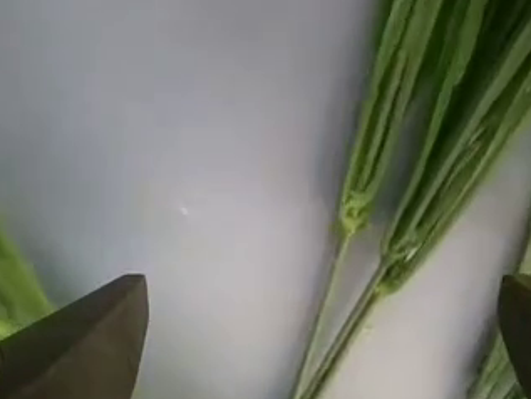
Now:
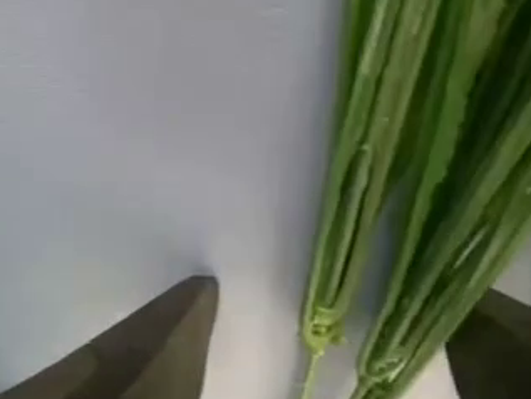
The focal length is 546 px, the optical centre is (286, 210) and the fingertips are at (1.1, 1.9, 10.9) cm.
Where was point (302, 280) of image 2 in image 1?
[340, 171]
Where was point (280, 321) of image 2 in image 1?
[318, 208]
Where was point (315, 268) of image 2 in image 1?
[352, 158]
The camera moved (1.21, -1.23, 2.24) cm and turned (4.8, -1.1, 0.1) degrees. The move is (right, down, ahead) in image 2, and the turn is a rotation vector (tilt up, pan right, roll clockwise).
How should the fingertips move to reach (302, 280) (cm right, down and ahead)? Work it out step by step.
Same point in image 1: (340, 171)
Lens distortion: small
Without the rotation = (340, 171) rotated by (-4.8, 1.1, -0.1) degrees = (350, 217)
Parallax in y = 217 - 280 = -63 px
Pixels from centre = 217 - 210 = 7 px
Depth = (focal length * move down - pixels from centre * move ahead) / parallax = (546 * (-1.23) - 7 * 2.24) / (-63) = (-671.58 - 15.68) / (-63) = -687.26 / (-63) = 10.9 cm
Right of the camera = (x - centre x) * depth / focal length = (302 - 286) * 10.9 / 546 = 0.3 cm
Down from the camera = (y - centre y) * depth / focal length = (280 - 210) * 10.9 / 546 = 1.4 cm
From the fingertips = (right, down, depth) - fingertips = (0.3, 1.4, 10.9) - (1.1, 1.9, 10.9) = (-0.8, -0.5, 0.0) cm
Is that point where the fingertips would close? yes
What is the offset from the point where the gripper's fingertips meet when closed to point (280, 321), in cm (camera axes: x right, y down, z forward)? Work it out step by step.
Same point in image 1: (318, 208)
Lens distortion: small
Without the rotation = (318, 208) rotated by (-4.8, 1.1, -0.1) degrees = (329, 254)
Parallax in y = 254 - 321 = -67 px
Pixels from centre = 254 - 210 = 44 px
Depth = (focal length * move down - pixels from centre * move ahead) / parallax = (546 * (-1.23) - 44 * 2.24) / (-67) = (-671.58 - 98.56) / (-67) = -770.14 / (-67) = 11.5 cm
Right of the camera = (x - centre x) * depth / focal length = (280 - 286) * 11.5 / 546 = -0.1 cm
Down from the camera = (y - centre y) * depth / focal length = (321 - 210) * 11.5 / 546 = 2.3 cm
From the fingertips = (right, down, depth) - fingertips = (-0.1, 2.3, 11.5) - (1.1, 1.9, 10.9) = (-1.2, 0.4, 0.6) cm
Is that point where the fingertips would close? yes
